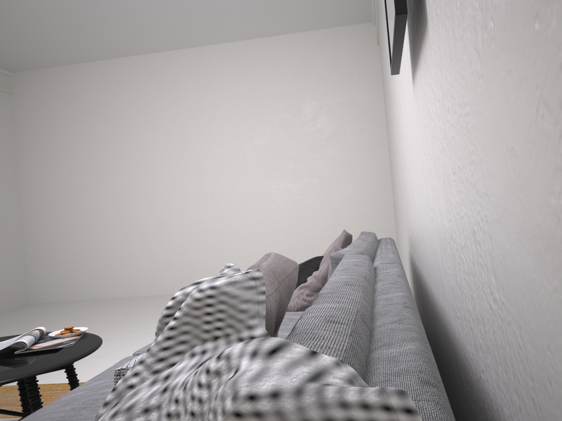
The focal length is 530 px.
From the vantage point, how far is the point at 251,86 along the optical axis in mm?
6832

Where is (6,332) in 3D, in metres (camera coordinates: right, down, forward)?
(-2.71, 1.21, 5.36)

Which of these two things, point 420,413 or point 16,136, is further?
point 16,136

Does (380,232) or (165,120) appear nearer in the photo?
(380,232)

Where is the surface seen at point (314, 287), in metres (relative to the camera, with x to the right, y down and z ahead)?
(0.16, 0.36, 2.48)

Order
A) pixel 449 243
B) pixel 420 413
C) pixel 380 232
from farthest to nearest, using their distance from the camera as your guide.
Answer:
pixel 380 232, pixel 449 243, pixel 420 413

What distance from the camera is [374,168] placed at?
654 centimetres

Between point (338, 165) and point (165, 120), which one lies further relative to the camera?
point (165, 120)

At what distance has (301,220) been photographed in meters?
6.72

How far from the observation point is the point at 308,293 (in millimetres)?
2496

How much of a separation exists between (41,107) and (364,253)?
6.64 m

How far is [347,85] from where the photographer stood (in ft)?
21.6

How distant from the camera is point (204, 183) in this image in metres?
6.97

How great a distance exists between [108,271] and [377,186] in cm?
377

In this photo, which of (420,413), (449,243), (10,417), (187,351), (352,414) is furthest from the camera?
(10,417)

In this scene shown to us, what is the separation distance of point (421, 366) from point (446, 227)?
0.57 m

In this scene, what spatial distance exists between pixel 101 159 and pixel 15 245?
5.38ft

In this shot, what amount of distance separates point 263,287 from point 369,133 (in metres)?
6.02

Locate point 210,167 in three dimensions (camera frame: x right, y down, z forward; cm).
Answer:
(-92, -57, 694)

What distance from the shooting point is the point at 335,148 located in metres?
6.63

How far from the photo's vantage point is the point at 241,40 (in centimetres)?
685

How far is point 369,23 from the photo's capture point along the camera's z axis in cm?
654

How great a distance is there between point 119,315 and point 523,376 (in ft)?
18.4
